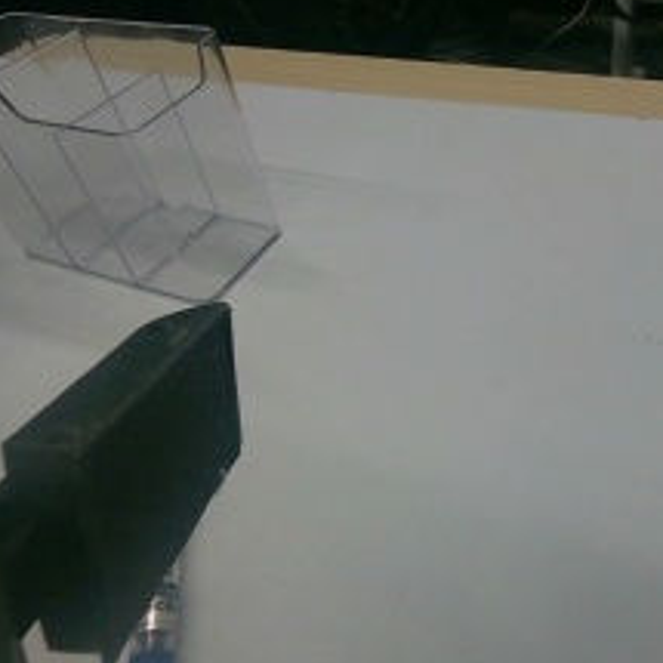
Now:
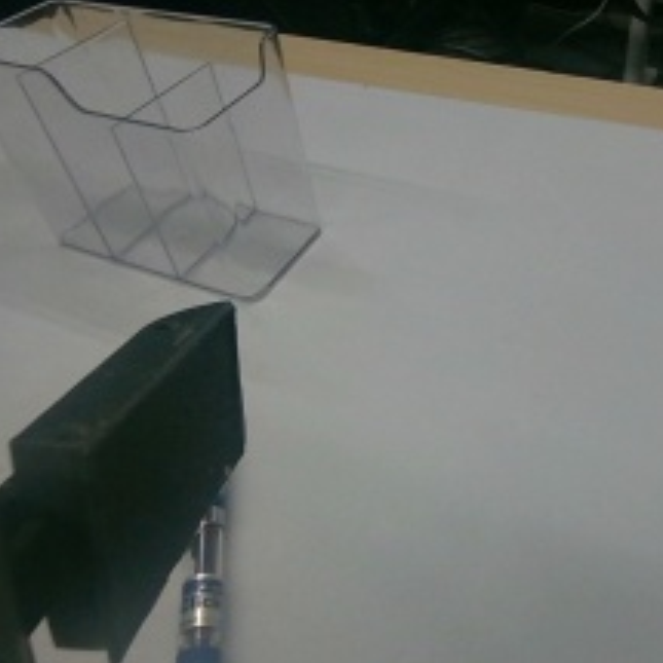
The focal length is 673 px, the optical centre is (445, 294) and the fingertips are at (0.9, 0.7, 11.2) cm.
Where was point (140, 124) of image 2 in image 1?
[81, 131]
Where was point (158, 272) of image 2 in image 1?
[118, 280]
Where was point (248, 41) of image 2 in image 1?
[194, 45]
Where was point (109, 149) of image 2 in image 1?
[57, 158]
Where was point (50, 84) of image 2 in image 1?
out of view
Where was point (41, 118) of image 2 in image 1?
out of view
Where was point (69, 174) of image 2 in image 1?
[24, 185]
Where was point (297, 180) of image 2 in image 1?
[253, 184]
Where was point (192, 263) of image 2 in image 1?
[151, 270]
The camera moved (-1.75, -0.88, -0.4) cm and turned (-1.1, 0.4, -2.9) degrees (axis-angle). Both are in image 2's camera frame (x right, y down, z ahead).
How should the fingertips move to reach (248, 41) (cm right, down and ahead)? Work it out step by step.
In image 1: (194, 45)
Lens distortion: small
Without the rotation = (194, 45) rotated by (1.1, -0.4, 2.9) degrees = (200, 17)
Disparity in x = 200 − 248 = -48 px
Pixels from centre = 200 − 445 = -245 px
Depth = (focal length × move right − pixels from centre × move ahead) / disparity = (673 × (-1.75) − (-245) × (-0.4)) / (-48) = (-1177.75 − 98) / (-48) = -1275.75 / (-48) = 26.6 cm
Right of the camera = (x − centre x) × depth / focal length = (248 − 445) × 26.6 / 673 = -7.8 cm
Down from the camera = (y − centre y) × depth / focal length = (41 − 294) × 26.6 / 673 = -10.0 cm
Offset = (right, down, depth) − fingertips = (-7.8, -10.0, 26.6) − (0.9, 0.7, 11.2) = (-8.7, -10.7, 15.4) cm
Between the fingers? no
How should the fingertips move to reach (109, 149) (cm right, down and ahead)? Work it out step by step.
In image 1: (57, 158)
Lens distortion: small
Without the rotation = (57, 158) rotated by (1.1, -0.4, 2.9) degrees = (57, 124)
Disparity in x = 57 − 109 = -52 px
Pixels from centre = 57 − 445 = -388 px
Depth = (focal length × move right − pixels from centre × move ahead) / disparity = (673 × (-1.75) − (-388) × (-0.4)) / (-52) = (-1177.75 − 155.2) / (-52) = -1332.95 / (-52) = 25.6 cm
Right of the camera = (x − centre x) × depth / focal length = (109 − 445) × 25.6 / 673 = -12.8 cm
Down from the camera = (y − centre y) × depth / focal length = (149 − 294) × 25.6 / 673 = -5.5 cm
Offset = (right, down, depth) − fingertips = (-12.8, -5.5, 25.6) − (0.9, 0.7, 11.2) = (-13.7, -6.2, 14.4) cm
Between the fingers? no
